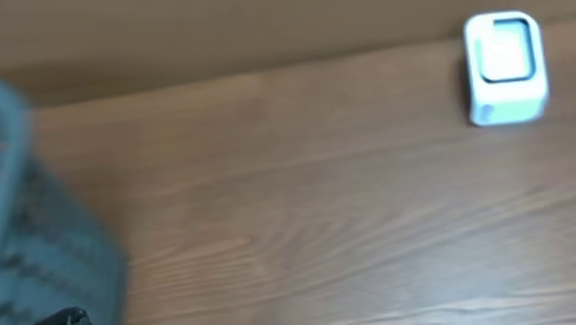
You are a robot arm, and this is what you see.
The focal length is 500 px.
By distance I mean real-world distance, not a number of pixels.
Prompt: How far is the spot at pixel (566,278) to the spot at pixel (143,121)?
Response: 59.0 cm.

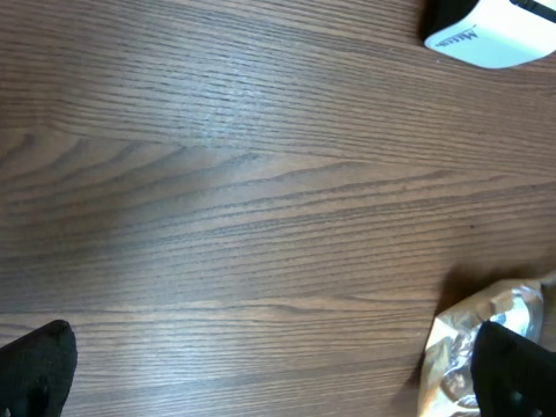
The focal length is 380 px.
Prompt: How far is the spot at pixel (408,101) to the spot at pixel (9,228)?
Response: 30.9 cm.

